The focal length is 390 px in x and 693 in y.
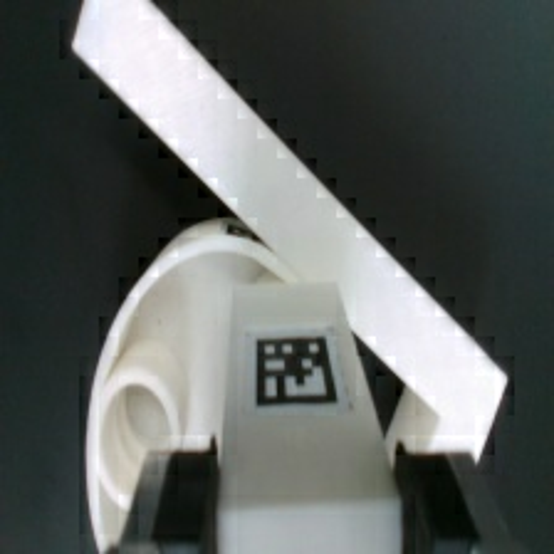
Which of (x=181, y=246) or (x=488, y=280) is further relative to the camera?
(x=488, y=280)

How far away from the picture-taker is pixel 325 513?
0.214 ft

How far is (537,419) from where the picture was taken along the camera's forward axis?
7.25 inches

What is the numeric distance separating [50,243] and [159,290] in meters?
0.050

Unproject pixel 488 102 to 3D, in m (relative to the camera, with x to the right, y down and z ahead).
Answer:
(0.087, -0.040, 0.165)

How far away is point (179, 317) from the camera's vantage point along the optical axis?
161 millimetres

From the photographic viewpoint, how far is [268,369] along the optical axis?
88 millimetres

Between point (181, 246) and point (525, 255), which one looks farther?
point (525, 255)

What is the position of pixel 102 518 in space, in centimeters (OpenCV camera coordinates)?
(-6.7, 5.2, 14.8)

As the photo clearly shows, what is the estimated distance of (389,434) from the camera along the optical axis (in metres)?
0.179

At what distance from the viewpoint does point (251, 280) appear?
16.1 centimetres

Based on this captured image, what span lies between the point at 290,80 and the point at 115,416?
0.104 m

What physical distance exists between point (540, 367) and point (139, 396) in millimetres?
180

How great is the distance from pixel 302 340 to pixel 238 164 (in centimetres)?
5.4

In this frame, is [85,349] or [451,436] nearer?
[451,436]

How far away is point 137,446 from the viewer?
164mm

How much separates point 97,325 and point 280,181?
0.092 metres

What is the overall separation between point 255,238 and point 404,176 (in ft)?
0.224

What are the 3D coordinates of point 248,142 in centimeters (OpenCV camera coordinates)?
(-1.1, -2.5, 13.4)

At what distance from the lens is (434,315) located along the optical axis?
0.145 meters

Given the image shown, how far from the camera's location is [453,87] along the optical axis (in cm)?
16.4
